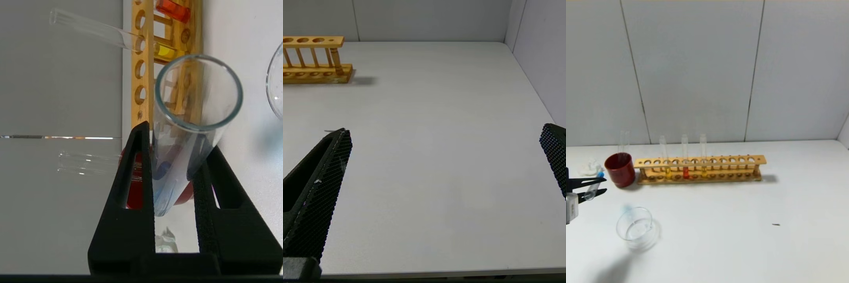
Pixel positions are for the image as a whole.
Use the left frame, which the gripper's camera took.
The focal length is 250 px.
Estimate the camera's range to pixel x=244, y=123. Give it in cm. 27.7 cm.
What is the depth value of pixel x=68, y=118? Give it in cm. Looks like 45.6 cm.
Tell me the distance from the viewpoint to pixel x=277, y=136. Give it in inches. I'd estimate 9.7 in.
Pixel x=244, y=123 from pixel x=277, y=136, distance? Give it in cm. About 4.0 cm, straight-line.
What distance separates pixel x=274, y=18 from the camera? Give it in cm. I'd say 24.8 cm.
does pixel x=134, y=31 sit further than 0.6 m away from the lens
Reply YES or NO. NO.
